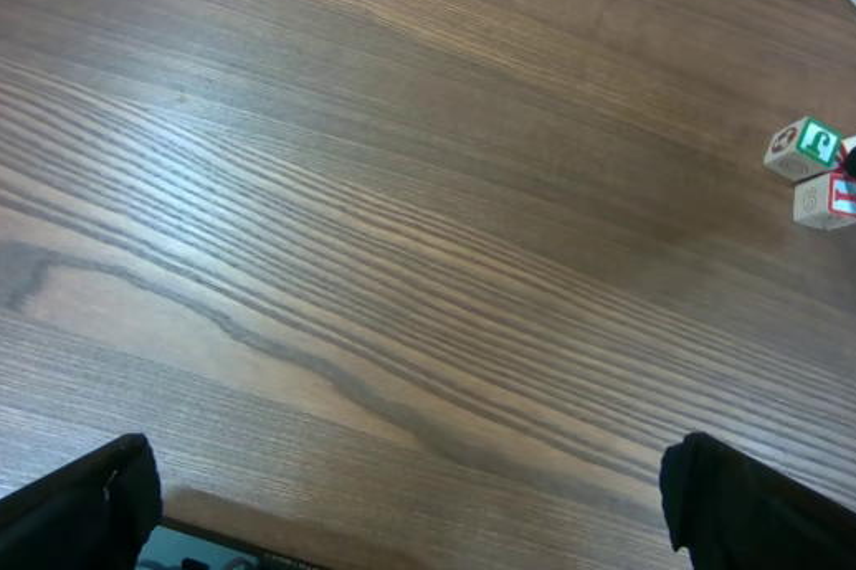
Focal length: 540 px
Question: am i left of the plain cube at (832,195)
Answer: yes

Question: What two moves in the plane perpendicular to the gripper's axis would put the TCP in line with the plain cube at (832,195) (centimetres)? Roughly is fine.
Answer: Move 28 cm to the right and 4 cm down.

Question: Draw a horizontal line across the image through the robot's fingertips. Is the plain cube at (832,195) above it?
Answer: Yes.

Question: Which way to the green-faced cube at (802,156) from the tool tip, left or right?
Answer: Easy: right.

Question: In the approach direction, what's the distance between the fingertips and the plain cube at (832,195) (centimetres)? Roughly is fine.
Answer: About 28 cm.

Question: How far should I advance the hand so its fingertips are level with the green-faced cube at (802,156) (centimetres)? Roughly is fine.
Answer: About 30 cm.

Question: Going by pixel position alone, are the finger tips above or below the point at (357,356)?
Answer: The finger tips appear below the point at (357,356) in the shot.

